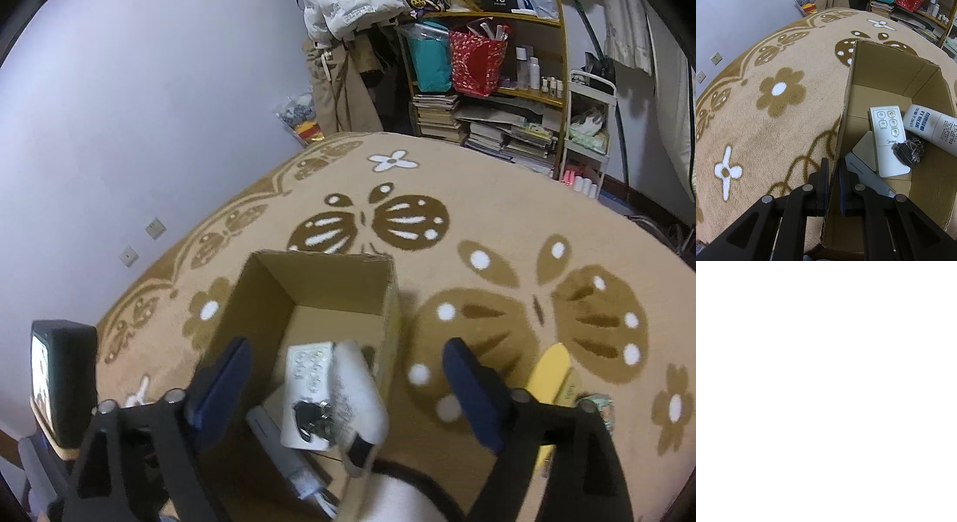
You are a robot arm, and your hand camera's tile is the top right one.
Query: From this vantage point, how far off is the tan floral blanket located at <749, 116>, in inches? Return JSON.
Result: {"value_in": 9.5}
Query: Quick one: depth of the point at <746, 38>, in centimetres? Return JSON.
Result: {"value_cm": 76.8}
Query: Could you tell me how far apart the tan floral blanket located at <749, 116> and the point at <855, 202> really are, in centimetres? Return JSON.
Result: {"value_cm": 25.7}
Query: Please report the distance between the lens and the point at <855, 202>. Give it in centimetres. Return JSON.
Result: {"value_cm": 7.0}
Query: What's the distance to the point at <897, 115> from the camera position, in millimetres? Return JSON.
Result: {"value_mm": 178}
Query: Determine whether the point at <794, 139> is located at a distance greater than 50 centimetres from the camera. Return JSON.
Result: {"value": false}
